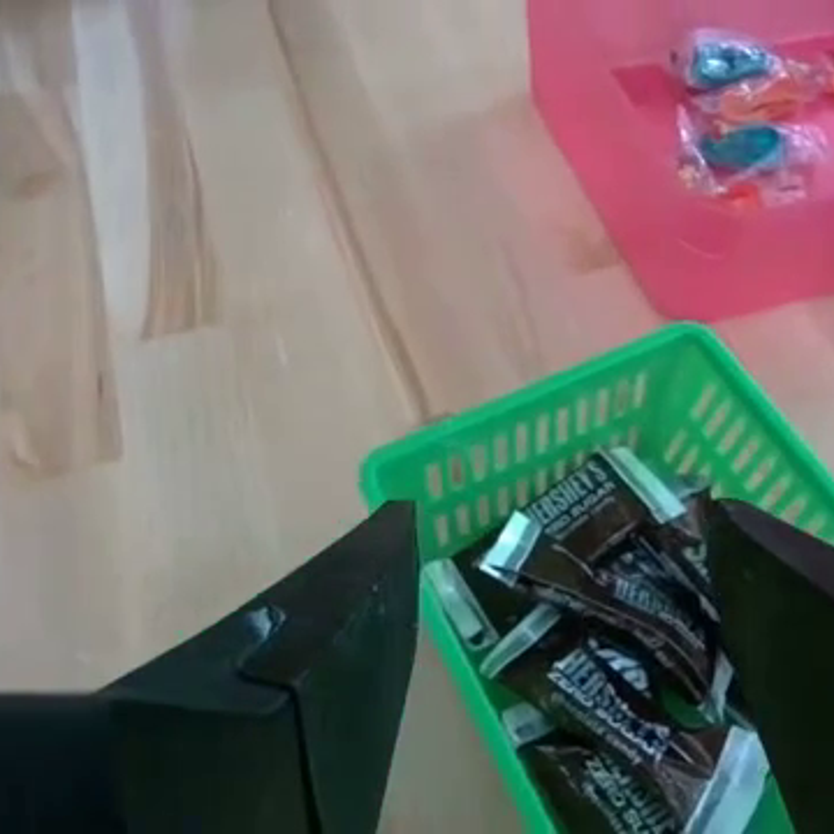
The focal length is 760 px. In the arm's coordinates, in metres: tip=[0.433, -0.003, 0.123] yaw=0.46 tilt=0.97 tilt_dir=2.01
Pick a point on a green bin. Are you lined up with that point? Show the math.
Green bin: at (473, 466)
Going straight down, the gripper lands at: (541, 721)
Offset right in the image ≈ -0.019 m
Offset up in the image ≈ 0.063 m
Image right, in the arm's axes = (cos(yaw), sin(yaw)) = (cos(0.46), sin(0.46)) = (0.896, 0.444)
Image up, in the arm's axes = (-sin(yaw), cos(yaw)) = (-0.444, 0.896)
Move = offset right × image right + offset up × image up = -0.019 × (0.896, 0.444) + 0.063 × (-0.444, 0.896) = (-0.045, 0.048) m
Target = tip + move = (0.433, -0.003) + (-0.045, 0.048) = (0.388, 0.045) m
Length of the move = √((-0.045)² + 0.048²) = 0.066 m
Lined up (within 0.02 m)? 0.066 ≥ 0.02, so no
